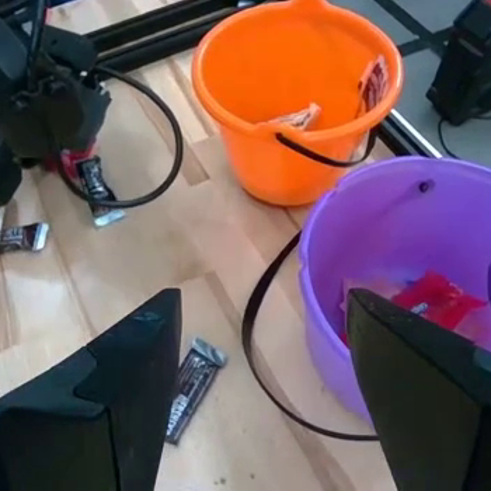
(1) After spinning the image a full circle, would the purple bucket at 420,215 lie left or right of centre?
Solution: Right
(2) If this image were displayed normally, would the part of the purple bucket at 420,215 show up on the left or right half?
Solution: Right
